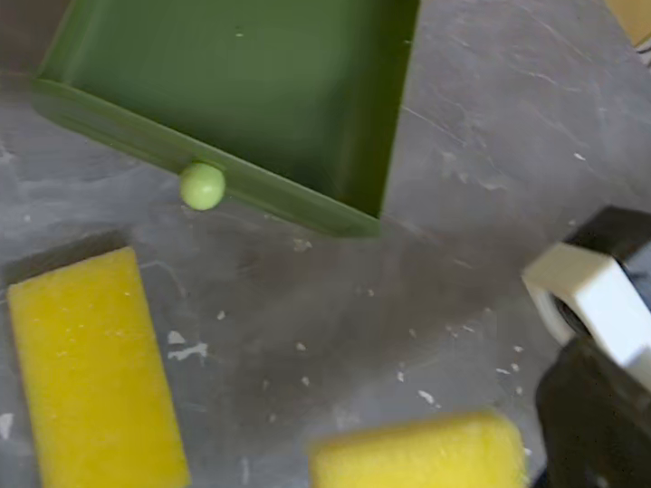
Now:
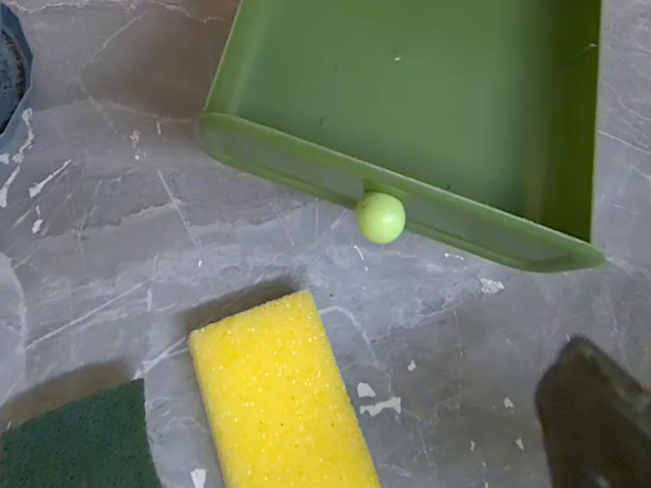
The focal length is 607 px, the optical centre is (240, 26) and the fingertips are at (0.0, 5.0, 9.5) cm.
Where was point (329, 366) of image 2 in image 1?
[142, 317]
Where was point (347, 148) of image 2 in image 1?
[176, 123]
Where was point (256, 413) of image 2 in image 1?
[67, 361]
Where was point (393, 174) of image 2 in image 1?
[215, 150]
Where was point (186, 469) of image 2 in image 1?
out of view
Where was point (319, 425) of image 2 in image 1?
[126, 371]
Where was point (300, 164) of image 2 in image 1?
[130, 132]
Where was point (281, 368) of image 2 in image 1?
[95, 319]
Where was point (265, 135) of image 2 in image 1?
[97, 105]
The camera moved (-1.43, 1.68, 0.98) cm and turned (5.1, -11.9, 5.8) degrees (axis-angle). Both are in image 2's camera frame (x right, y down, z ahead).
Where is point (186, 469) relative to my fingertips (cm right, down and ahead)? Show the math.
Same point in image 1: out of view, so can't triangulate
Depth by eye ≈ 29.6 cm
Right of the camera ≈ -2.7 cm
Down from the camera ≈ 20.3 cm
From the fingertips = (right, down, depth) − fingertips = (-2.7, 20.3, 29.6) − (0.0, 5.0, 9.5) = (-2.7, 15.3, 20.1) cm
Between the fingers? no
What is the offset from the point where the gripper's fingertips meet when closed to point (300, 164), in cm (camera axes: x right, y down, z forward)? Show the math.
Same point in image 1: (130, 132)
Lens distortion: small
Corrected for the turn = (130, 132) rotated by (-5.1, 11.9, -5.8) degrees = (270, 191)
Disparity in x = 270 − 300 = -30 px
Pixels from centre = 270 − 240 = 30 px
Depth = (focal length × move right − pixels from centre × move ahead) / disparity = (607 × (-1.43) − 30 × 0.98) / (-30) = (-868.01 − 29.4) / (-30) = -897.41 / (-30) = 29.9 cm
Right of the camera ≈ 2.9 cm
Down from the camera ≈ 6.4 cm
From the fingertips = (right, down, depth) − fingertips = (2.9, 6.4, 29.9) − (0.0, 5.0, 9.5) = (2.9, 1.4, 20.4) cm
Between the fingers? no
